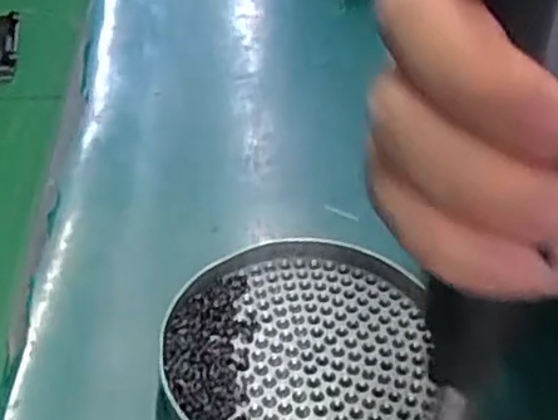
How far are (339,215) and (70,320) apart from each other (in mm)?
141

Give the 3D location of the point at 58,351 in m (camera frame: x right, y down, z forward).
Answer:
(-0.089, 0.057, 0.314)

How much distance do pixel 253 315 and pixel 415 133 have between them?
16.7 centimetres

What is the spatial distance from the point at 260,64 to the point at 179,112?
7.2cm

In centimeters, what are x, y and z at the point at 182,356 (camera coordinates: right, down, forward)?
(-3.7, 5.7, 29.8)

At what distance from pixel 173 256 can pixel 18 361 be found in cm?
8.3

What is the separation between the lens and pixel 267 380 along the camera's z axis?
297mm

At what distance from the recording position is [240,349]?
307 mm

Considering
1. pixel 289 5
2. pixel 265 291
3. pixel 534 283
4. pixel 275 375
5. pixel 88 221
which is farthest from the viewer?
pixel 289 5

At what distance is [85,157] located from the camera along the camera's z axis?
40.7 centimetres

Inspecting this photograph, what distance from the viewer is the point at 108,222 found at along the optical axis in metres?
0.372

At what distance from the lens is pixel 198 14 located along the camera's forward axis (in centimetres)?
54.6

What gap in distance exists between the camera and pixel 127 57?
486 millimetres

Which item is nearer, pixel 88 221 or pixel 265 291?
pixel 265 291

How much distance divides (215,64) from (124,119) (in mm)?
83

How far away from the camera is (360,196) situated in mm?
397

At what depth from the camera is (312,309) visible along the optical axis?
1.067 ft

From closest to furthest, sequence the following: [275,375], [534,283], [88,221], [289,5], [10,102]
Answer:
1. [534,283]
2. [275,375]
3. [88,221]
4. [10,102]
5. [289,5]

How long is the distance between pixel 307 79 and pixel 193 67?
2.93 inches

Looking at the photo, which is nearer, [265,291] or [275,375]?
[275,375]

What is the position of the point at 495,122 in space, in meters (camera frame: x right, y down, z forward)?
(0.049, -0.020, 0.165)

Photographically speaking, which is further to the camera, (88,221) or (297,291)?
(88,221)

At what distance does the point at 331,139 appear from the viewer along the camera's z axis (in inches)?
17.24
